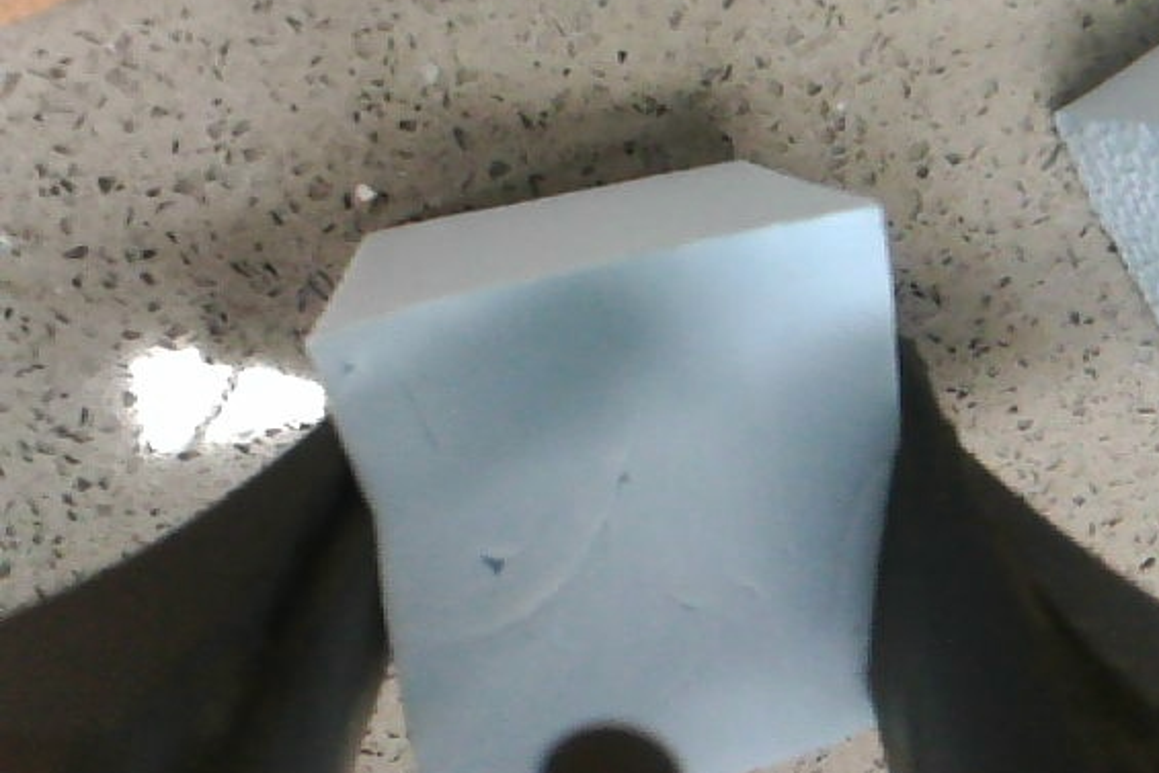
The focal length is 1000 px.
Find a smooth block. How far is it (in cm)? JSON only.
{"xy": [612, 398], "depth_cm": 9.9}
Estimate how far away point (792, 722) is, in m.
0.110
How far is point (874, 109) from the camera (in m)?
0.161
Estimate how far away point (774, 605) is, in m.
0.107
